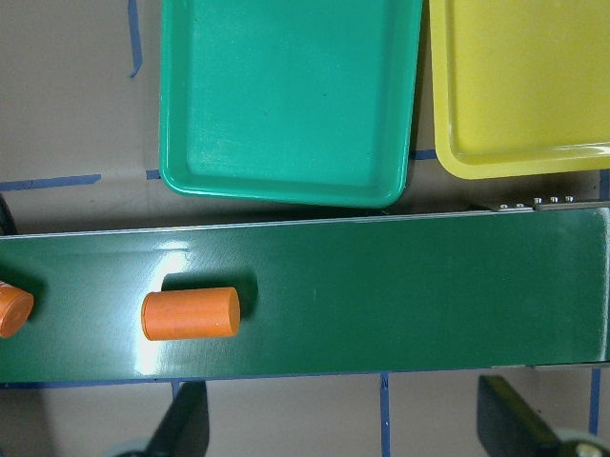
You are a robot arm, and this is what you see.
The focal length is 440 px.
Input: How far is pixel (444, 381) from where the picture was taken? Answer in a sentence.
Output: The camera is separated from pixel (444, 381) by 507 mm.
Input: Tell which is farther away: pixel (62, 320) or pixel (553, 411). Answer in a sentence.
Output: Between pixel (62, 320) and pixel (553, 411), the more distant from the lens is pixel (553, 411).
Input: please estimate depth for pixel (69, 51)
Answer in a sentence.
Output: Pixel (69, 51) sits 468 mm from the camera.
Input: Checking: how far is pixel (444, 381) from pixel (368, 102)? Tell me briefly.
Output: Straight-line distance, pixel (444, 381) to pixel (368, 102): 326 mm.
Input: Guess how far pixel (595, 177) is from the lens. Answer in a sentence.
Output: The camera sees pixel (595, 177) at a depth of 465 mm.
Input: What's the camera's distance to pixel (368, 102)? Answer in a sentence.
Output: In this image, the depth of pixel (368, 102) is roughly 462 mm.
